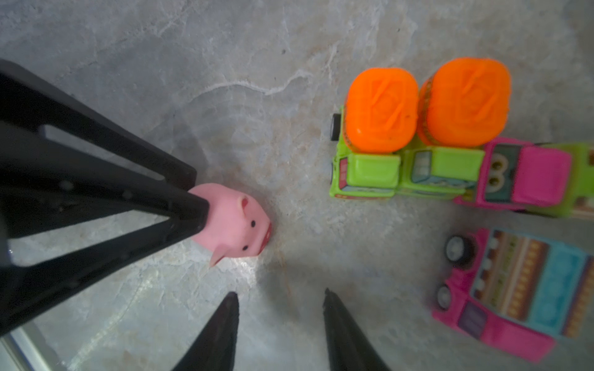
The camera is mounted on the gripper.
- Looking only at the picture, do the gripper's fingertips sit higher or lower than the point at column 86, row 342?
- higher
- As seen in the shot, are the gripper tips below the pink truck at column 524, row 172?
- yes
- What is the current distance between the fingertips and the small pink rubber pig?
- 3.6 cm
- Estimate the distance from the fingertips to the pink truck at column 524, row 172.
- 10.7 cm
